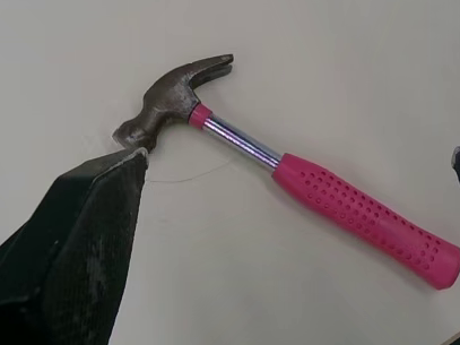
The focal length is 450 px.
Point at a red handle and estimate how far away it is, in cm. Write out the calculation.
Pixel: (328, 196)
Edges: (358, 236), (378, 203)
Span in pixels = sqrt((378 - 358)^2 + (236 - 203)^2) = 39 px
Real span: about 1.9 cm
Depth = focal length * real span / span in pixels = 450 * 1.9 / 39 = 21.9 cm
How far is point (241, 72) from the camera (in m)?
0.26
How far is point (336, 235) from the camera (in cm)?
22.8
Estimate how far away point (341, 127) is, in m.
0.25
